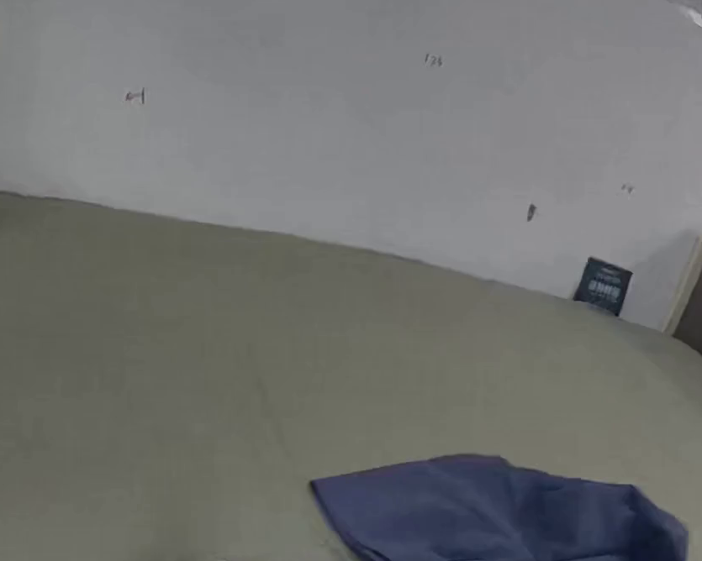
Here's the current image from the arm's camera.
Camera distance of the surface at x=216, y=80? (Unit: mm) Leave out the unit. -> 985
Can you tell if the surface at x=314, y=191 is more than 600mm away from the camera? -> yep
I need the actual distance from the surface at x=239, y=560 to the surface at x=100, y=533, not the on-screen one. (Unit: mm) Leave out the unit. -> 103
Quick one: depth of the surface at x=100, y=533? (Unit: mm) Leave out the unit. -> 266
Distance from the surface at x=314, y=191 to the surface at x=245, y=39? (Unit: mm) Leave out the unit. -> 379
